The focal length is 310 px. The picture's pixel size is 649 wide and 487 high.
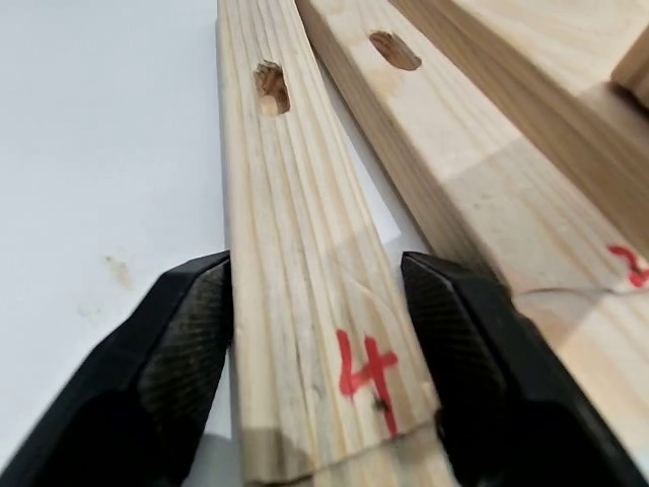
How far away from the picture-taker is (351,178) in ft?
0.31

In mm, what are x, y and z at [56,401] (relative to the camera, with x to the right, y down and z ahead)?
(-48, 27, 55)

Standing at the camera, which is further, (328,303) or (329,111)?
(329,111)

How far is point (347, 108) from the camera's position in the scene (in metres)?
0.14

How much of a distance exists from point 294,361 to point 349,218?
1.63 inches

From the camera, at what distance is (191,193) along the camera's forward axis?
120 mm

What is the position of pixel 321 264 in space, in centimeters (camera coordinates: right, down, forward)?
(0.0, 0.3, 8.1)

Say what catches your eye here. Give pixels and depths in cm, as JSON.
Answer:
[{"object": "outermost leg", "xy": [303, 254], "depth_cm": 8.2}]

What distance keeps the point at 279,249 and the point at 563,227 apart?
7.4cm

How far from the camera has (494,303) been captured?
6.4cm

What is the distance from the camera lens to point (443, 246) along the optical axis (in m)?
0.09

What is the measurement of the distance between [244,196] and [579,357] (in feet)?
0.30

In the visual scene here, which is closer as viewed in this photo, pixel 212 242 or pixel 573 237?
pixel 573 237

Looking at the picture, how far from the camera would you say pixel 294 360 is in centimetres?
6.8

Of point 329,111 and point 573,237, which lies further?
point 329,111

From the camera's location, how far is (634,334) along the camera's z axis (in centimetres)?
6.7

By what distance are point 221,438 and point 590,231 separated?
0.360 ft

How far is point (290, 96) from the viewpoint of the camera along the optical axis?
0.11m
